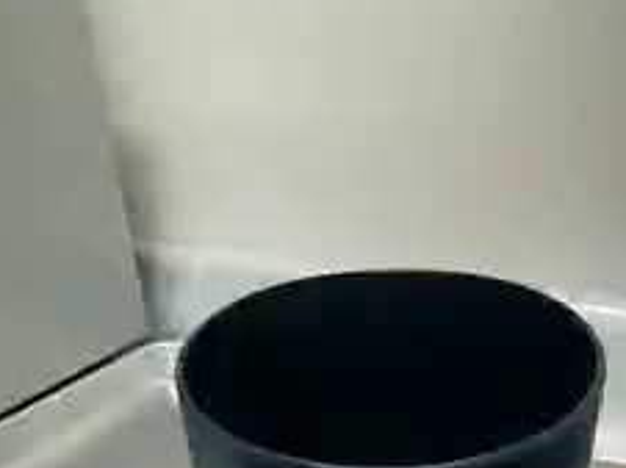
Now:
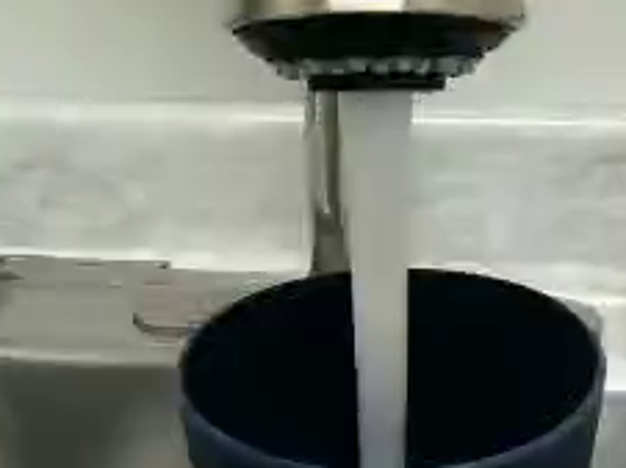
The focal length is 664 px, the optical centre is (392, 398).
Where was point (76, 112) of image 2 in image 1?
hidden
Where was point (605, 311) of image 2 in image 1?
out of view
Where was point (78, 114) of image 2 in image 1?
hidden
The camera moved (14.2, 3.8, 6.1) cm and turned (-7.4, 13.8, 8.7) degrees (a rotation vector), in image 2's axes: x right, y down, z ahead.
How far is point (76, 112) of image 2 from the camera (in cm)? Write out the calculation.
Match in image 1: hidden, so can't triangulate
Depth by eye ≈ 41.4 cm
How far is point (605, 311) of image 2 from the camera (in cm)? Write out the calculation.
Match in image 1: out of view, so can't triangulate
Depth by eye ≈ 37.3 cm
